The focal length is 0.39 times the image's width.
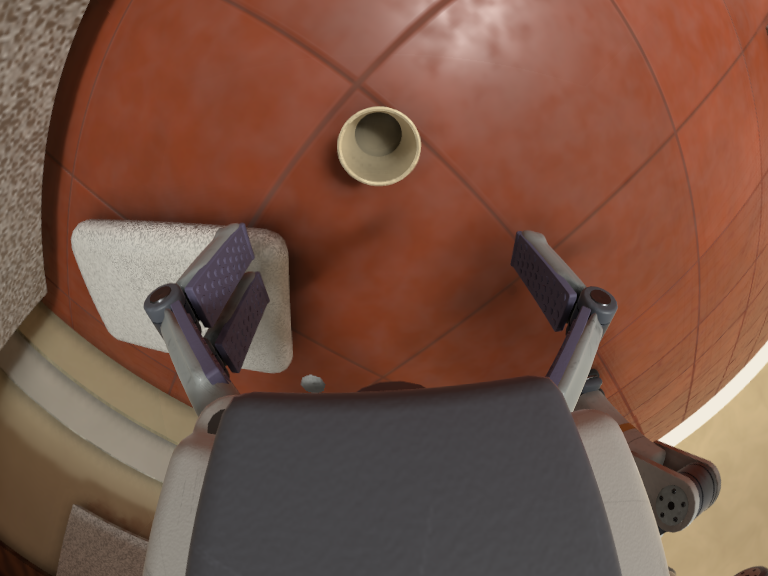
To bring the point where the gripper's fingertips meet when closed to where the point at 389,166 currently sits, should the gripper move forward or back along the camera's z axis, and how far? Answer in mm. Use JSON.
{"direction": "forward", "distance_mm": 106}

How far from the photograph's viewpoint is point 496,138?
10.32 inches

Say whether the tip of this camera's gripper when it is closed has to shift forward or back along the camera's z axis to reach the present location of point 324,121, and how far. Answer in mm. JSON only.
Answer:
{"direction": "forward", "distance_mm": 119}

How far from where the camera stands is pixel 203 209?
11.69 inches

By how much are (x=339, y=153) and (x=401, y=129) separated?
87mm

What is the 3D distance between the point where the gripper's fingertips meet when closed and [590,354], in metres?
0.09

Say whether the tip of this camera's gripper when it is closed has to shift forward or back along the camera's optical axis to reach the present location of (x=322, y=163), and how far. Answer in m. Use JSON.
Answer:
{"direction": "forward", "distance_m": 0.145}

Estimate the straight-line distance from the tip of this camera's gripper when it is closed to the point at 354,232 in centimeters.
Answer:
20.2

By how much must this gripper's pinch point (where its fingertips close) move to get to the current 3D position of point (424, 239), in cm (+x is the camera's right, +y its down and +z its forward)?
(4.5, -4.0, 20.1)

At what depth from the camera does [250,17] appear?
0.18 meters

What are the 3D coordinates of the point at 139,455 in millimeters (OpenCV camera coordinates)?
(-536, 367, 423)

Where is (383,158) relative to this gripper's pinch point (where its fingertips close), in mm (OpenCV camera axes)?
(-1, -105, 128)

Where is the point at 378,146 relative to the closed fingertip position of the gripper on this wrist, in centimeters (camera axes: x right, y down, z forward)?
(-0.6, -11.8, 12.9)

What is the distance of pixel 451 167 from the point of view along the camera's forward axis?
0.28 meters

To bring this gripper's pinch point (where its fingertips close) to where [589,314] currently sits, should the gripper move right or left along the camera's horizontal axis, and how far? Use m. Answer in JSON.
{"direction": "right", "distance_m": 0.065}

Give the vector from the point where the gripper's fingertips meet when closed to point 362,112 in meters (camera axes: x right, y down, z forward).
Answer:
(-0.015, -0.105, 0.048)

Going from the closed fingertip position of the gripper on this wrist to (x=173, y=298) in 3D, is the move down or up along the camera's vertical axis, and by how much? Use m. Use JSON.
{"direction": "down", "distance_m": 0.019}

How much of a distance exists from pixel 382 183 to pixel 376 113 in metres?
0.09

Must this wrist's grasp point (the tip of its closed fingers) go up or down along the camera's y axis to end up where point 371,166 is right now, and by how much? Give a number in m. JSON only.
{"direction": "up", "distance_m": 0.088}

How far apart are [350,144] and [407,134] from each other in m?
0.05
